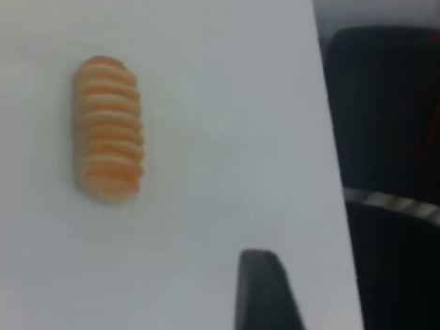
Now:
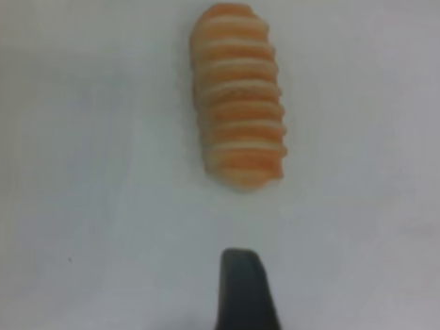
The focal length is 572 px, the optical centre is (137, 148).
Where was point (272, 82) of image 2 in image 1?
[135, 116]
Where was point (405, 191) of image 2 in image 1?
[237, 215]
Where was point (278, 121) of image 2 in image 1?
[138, 146]
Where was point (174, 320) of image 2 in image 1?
[35, 305]
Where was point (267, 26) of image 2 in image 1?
[135, 78]
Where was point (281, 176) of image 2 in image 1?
[138, 190]
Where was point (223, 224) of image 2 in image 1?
[87, 229]
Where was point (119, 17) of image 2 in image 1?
[15, 60]
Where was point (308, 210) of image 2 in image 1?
[159, 223]
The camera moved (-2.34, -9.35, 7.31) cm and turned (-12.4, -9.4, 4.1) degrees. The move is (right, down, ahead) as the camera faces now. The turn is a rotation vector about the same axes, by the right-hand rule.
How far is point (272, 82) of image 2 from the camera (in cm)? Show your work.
Match in image 1: (135, 116)
Lens distortion: small
Corrected for the turn = (135, 116) rotated by (12.4, 9.4, -4.1) degrees = (225, -16)
Disparity in y = -16 - 82 = -98 px
Pixels from centre = -16 - 148 = -164 px
Depth = (focal length * move down - pixels from centre * move ahead) / disparity = (572 * (-9.35) - (-164) * 7.31) / (-98) = (-5348.2 - (-1198.84)) / (-98) = -4149.36 / (-98) = 42.3 cm
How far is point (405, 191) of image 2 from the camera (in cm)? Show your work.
Match in image 1: (237, 215)
Lens distortion: small
Corrected for the turn = (237, 215) rotated by (12.4, 9.4, -4.1) degrees = (338, 80)
Disparity in y = 80 - 191 = -111 px
Pixels from centre = 80 - 148 = -68 px
Depth = (focal length * move down - pixels from centre * move ahead) / disparity = (572 * (-9.35) - (-68) * 7.31) / (-111) = (-5348.2 - (-497.08)) / (-111) = -4851.12 / (-111) = 43.7 cm
